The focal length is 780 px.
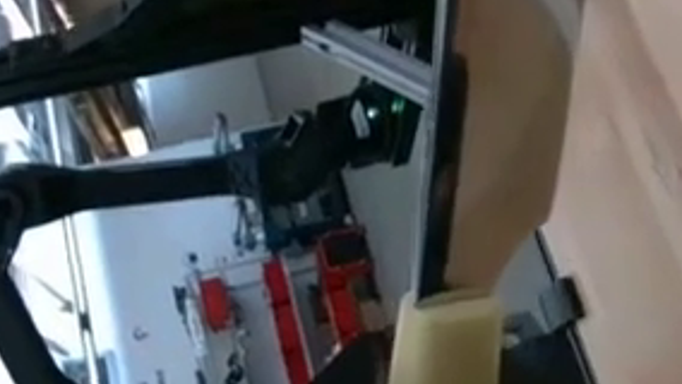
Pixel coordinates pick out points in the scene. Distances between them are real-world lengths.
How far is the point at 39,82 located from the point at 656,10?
371 millimetres

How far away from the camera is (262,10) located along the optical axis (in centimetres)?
52.7

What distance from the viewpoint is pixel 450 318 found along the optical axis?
0.266ft

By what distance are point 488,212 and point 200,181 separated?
688 millimetres

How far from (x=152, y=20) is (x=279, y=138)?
10.61 inches

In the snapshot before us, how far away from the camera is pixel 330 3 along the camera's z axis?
53.2 cm

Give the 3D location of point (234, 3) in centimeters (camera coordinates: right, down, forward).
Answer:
(-7.1, -12.4, 52.4)

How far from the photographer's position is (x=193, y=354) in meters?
5.38

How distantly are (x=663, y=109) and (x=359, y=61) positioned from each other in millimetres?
254

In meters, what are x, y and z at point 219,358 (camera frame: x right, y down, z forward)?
(-0.856, 1.180, 5.429)

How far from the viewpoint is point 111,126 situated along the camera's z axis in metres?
4.88

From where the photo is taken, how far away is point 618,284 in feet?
1.29

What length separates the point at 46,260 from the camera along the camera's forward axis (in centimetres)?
500.7

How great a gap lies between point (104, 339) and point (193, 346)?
60.2 cm

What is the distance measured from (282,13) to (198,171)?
267 mm

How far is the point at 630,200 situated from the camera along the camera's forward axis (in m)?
0.36

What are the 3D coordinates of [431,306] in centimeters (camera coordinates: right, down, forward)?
(1.0, 1.2, 8.3)

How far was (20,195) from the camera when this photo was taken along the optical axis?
738 millimetres
